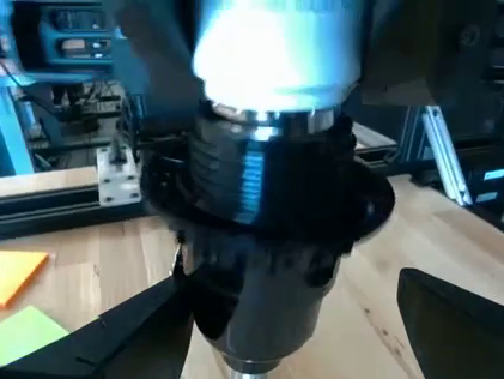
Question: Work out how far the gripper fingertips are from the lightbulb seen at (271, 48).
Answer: 2.5 in

